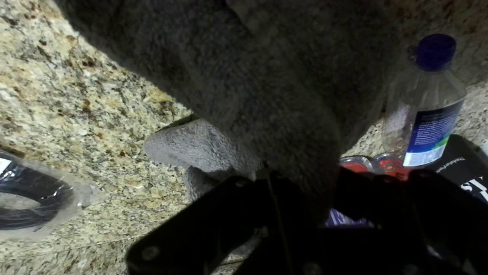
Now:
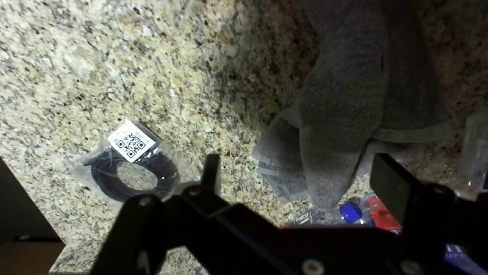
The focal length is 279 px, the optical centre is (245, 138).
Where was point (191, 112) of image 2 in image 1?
[48, 115]
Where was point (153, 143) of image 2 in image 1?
[8, 162]
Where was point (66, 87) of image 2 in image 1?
out of view
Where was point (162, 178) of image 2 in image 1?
[41, 198]
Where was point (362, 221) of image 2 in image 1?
hidden
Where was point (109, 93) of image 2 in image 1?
out of view
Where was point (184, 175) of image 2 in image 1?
[76, 184]
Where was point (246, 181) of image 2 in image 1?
[156, 176]
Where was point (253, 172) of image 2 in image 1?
[162, 167]
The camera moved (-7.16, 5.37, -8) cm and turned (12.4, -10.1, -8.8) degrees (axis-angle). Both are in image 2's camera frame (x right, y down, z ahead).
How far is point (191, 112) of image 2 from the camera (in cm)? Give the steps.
In image 1: (48, 115)
Lens distortion: small
With the camera's turn undone = (48, 115) rotated by (-12.4, 10.1, 8.8) degrees = (115, 151)
Parallax in x = 115 - 191 = -76 px
Pixels from centre = 115 - 245 = -130 px
Depth = (focal length * move right - pixels from centre * move ahead) / parallax = (279 * (-7.16) - (-130) * (-8)) / (-76) = (-1997.64 - 1040) / (-76) = -3037.64 / (-76) = 40.0 cm
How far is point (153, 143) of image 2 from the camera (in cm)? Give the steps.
In image 1: (8, 162)
Lens distortion: small
With the camera's turn undone = (8, 162) rotated by (-12.4, 10.1, 8.8) degrees = (72, 188)
Parallax in x = 72 - 153 = -81 px
Pixels from centre = 72 - 245 = -173 px
Depth = (focal length * move right - pixels from centre * move ahead) / parallax = (279 * (-7.16) - (-173) * (-8)) / (-81) = (-1997.64 - 1384) / (-81) = -3381.64 / (-81) = 41.7 cm
